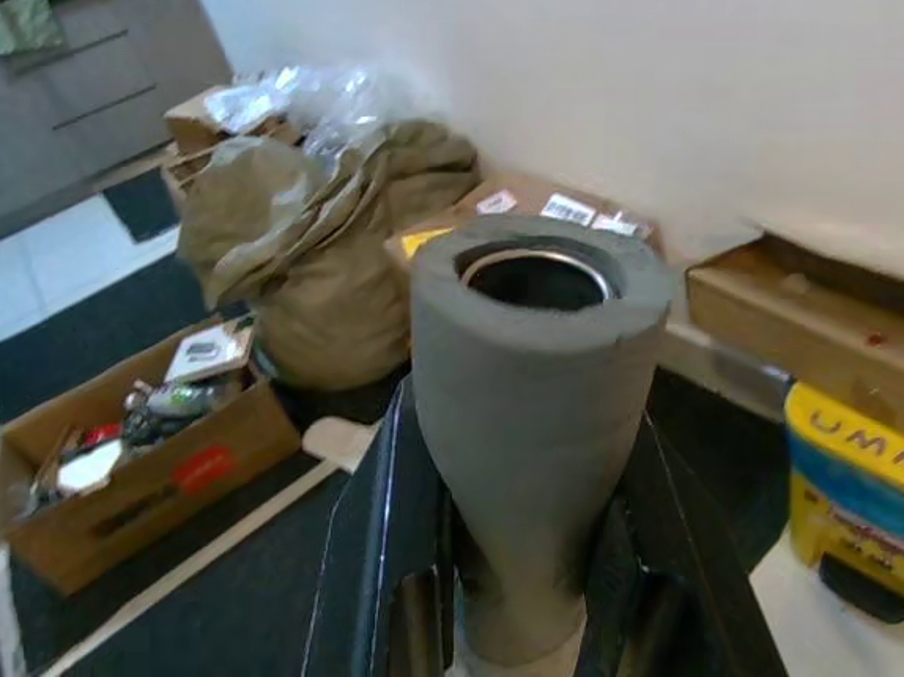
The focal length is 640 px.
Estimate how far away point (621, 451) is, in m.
0.068
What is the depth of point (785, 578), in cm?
80.8
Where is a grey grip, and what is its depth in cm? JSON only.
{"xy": [526, 473], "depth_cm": 6.5}
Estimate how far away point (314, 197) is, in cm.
111.8
